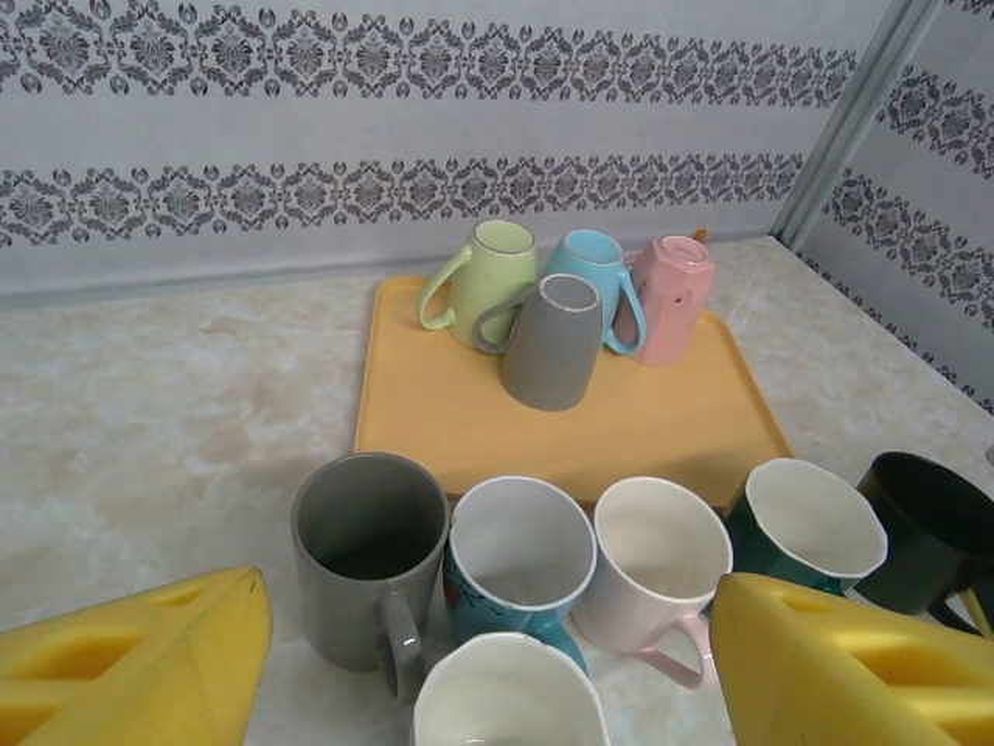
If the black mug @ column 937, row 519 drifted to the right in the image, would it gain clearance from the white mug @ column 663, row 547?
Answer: Yes.
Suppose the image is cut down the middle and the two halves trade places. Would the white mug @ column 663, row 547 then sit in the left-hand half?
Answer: Yes.
